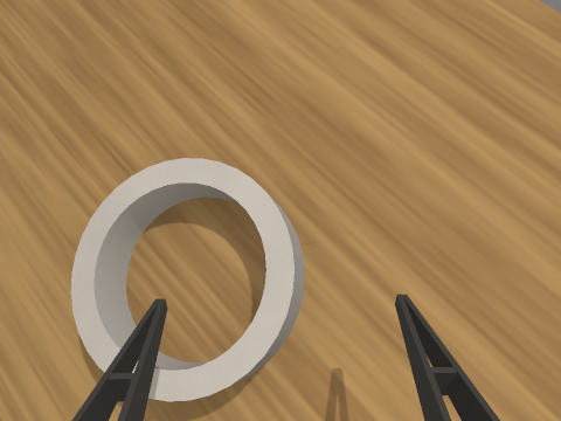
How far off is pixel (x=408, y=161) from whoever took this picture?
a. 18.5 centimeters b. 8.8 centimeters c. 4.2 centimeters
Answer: a
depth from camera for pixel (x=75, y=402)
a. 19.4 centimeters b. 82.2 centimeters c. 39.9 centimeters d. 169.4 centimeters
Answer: a
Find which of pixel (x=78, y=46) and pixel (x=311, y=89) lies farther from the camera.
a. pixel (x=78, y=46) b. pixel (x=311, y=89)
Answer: a
